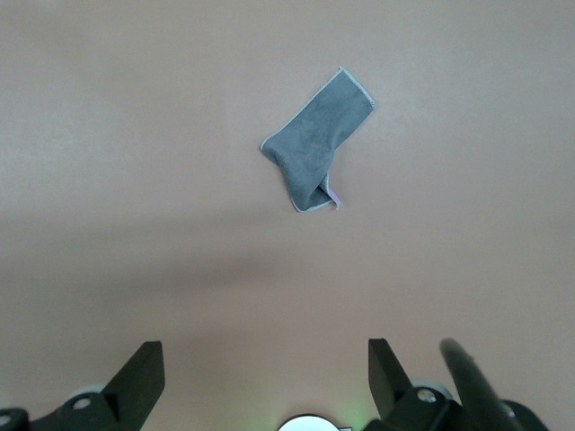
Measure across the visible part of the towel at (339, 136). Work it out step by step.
True span ≈ 21.1 cm
Edges: (287, 187), (374, 103)
Span in the image = √((374 - 287)² + (187 - 103)²) = 121 px
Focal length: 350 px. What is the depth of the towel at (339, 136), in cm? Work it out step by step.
Depth = focal length · true span / span in the image = 350 · 21.1 / 121 = 61.0 cm
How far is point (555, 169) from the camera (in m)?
0.62
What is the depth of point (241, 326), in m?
0.69
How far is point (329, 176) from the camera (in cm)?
63.2
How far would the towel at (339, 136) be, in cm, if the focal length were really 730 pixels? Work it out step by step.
Depth = focal length · true span / span in the image = 730 · 21.1 / 121 = 127.3 cm
